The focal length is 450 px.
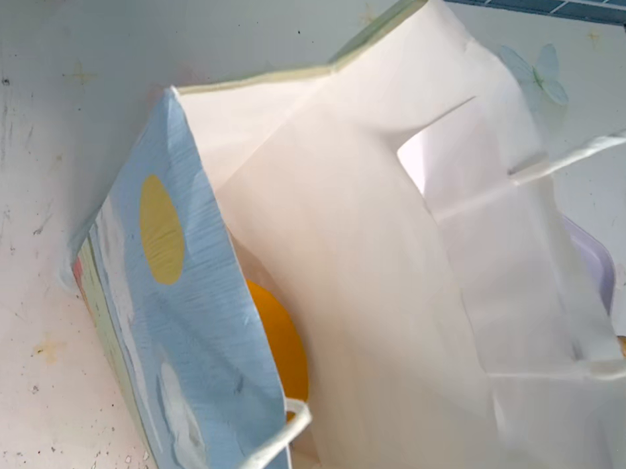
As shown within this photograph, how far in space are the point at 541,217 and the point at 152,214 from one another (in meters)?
0.14

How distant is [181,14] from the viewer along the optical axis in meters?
0.43

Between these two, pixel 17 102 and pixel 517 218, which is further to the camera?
pixel 17 102

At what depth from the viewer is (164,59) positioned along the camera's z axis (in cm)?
41.0

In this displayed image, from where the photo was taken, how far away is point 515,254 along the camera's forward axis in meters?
0.18

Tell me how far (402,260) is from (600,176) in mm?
574

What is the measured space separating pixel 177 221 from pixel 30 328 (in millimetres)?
252

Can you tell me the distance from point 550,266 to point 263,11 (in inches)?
15.79

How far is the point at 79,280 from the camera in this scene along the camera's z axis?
31.5 centimetres

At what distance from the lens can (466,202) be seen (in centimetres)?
19.0

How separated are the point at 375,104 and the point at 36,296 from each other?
28.2 cm

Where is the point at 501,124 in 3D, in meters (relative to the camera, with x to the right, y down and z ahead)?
(0.062, -0.034, 0.174)

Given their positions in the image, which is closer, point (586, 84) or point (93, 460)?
point (93, 460)

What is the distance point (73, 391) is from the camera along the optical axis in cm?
30.6

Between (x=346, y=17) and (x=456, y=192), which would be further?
(x=346, y=17)

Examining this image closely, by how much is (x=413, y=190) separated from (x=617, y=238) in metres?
0.59

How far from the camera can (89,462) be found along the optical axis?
11.90 inches

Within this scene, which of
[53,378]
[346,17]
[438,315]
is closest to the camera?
[438,315]

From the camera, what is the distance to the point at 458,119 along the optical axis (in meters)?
0.18

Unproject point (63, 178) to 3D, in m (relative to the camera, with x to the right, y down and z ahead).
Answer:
(-0.207, -0.044, 0.338)

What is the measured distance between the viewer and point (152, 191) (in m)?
0.14

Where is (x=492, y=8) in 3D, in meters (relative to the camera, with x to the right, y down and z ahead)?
(0.217, -0.266, 0.652)

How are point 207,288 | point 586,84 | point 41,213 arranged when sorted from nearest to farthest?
point 207,288
point 41,213
point 586,84
